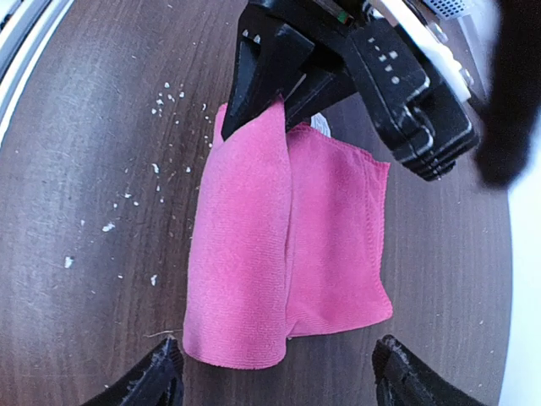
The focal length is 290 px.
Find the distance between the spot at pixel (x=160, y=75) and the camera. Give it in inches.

7.1 in

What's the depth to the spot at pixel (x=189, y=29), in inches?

7.8 in

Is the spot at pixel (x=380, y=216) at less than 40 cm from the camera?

yes

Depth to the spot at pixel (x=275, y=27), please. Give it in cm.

10.9 cm

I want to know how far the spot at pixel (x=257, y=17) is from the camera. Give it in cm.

12.7 cm

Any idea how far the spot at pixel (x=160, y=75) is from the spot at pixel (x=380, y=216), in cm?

20.4 cm

